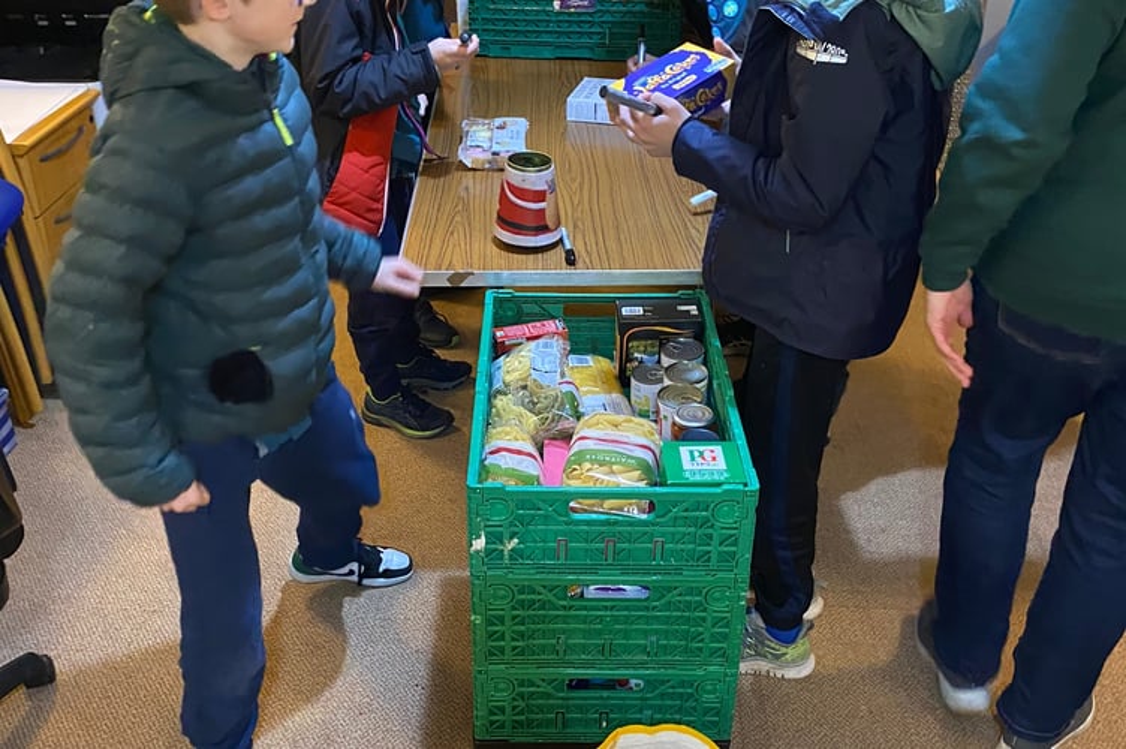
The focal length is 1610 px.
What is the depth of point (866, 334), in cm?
251.5
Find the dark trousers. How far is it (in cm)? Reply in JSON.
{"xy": [788, 469], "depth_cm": 267.0}
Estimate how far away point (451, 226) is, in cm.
283.4
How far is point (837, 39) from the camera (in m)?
2.263
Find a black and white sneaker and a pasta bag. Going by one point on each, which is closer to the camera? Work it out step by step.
Black and white sneaker: at (358, 569), depth ≈ 305.2 cm
Pasta bag: at (613, 453), depth ≈ 250.9 cm
Compare the depths: 250.9 < 305.2
Closer: pasta bag
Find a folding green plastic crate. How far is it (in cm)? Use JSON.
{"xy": [607, 537], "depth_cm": 246.5}
